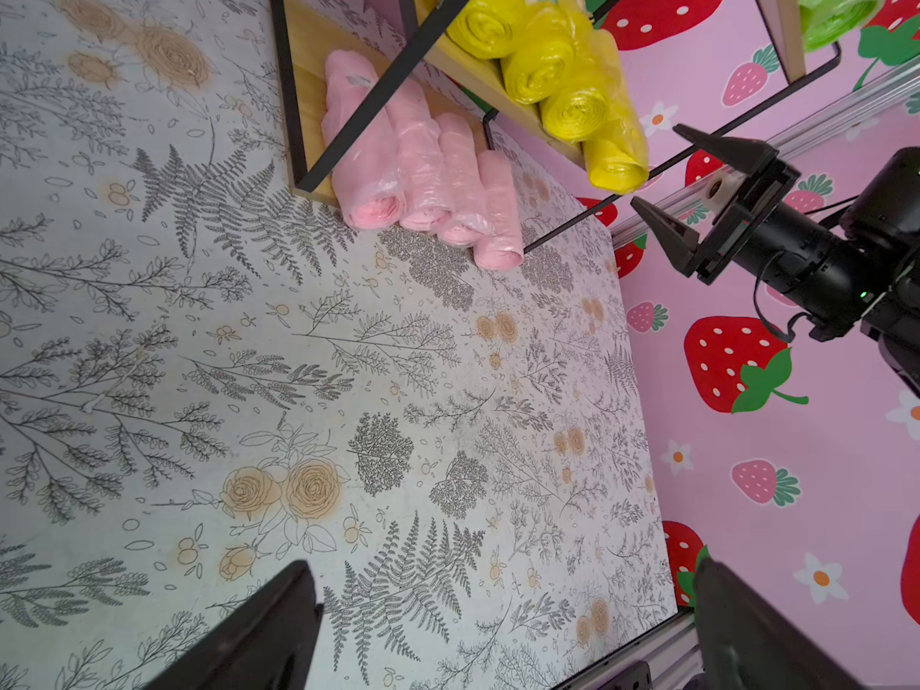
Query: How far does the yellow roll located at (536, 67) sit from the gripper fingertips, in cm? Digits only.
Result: 28
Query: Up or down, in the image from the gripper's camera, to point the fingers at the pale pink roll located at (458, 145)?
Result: up
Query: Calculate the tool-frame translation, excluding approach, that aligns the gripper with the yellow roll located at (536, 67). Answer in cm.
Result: right: 2 and up: 13
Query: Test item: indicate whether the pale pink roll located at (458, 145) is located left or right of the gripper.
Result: left
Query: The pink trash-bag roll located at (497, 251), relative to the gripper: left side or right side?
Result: left
